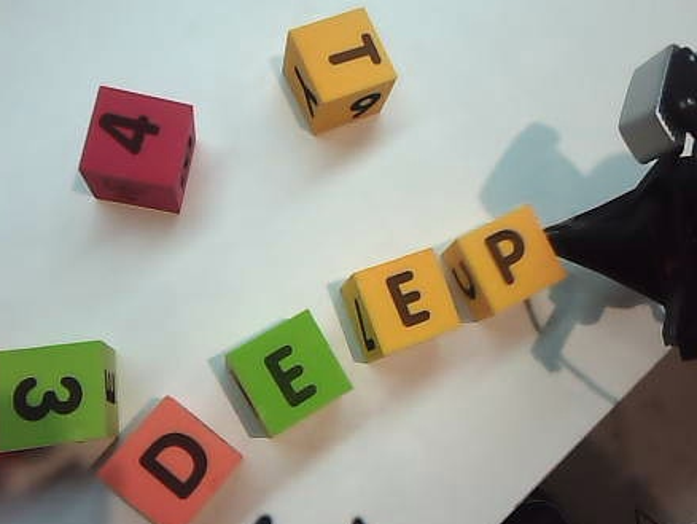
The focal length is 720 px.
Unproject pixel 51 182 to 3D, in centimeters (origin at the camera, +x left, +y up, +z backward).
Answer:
(17.6, 4.7, -44.0)

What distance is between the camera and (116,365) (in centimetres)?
42.2

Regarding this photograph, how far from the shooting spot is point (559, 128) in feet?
1.66

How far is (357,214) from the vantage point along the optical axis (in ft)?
1.53

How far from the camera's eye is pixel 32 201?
43.5cm

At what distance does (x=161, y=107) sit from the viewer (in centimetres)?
40.9

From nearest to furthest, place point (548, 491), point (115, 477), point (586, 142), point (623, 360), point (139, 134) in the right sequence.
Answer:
point (115, 477)
point (139, 134)
point (623, 360)
point (586, 142)
point (548, 491)

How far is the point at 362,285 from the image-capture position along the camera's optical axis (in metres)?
0.41

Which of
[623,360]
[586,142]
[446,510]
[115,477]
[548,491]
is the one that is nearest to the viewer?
[115,477]

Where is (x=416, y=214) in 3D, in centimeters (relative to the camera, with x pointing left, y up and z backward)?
(-4.5, 3.2, -47.4)

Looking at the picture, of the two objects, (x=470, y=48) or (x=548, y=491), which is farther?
(x=548, y=491)

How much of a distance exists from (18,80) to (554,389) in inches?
15.17

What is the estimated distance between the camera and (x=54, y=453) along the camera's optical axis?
16.02 inches

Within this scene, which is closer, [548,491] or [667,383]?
[548,491]

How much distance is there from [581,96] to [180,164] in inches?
11.47

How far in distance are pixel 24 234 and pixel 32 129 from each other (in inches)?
2.58

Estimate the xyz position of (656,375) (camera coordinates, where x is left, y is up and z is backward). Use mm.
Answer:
(-546, -201, -1264)

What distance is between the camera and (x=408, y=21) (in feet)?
1.66

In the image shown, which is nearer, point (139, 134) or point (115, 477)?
point (115, 477)

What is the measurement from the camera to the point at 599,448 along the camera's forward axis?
1.21 m

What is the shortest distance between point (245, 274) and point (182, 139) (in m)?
0.09

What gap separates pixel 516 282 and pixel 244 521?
0.681 ft
